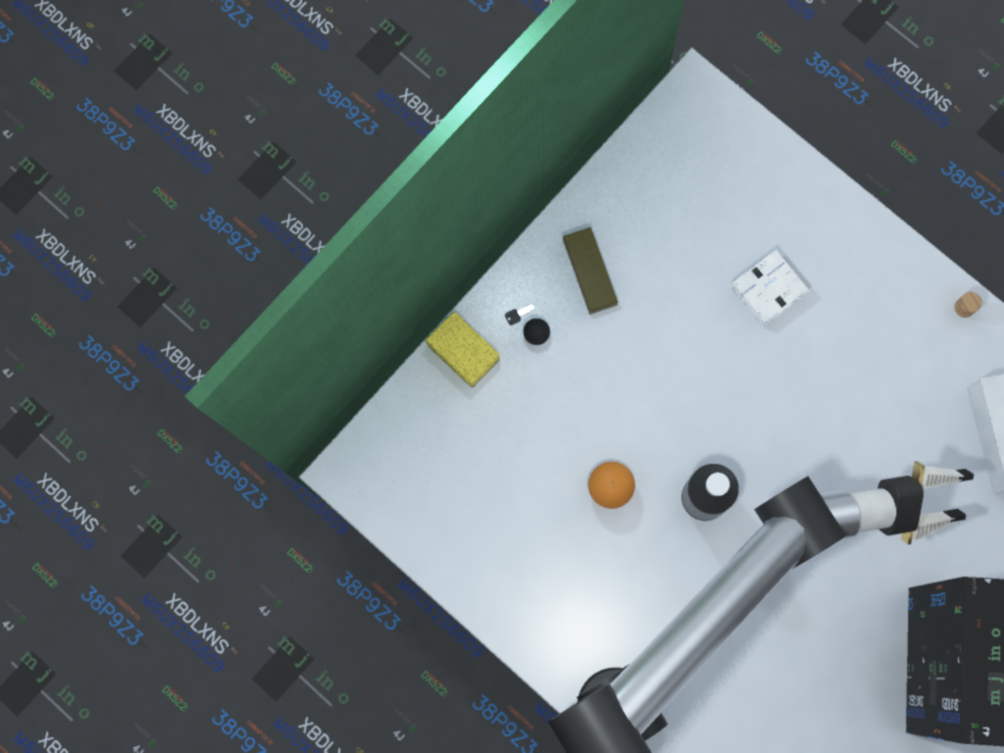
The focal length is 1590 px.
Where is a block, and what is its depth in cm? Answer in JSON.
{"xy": [589, 271], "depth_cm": 231.9}
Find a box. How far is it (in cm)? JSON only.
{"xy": [956, 661], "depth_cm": 196.6}
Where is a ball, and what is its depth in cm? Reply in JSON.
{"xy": [536, 331], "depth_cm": 229.0}
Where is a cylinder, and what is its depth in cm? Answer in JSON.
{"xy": [968, 304], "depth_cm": 228.2}
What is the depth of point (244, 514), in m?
3.16
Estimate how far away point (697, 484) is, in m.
2.15
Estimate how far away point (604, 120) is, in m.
2.45
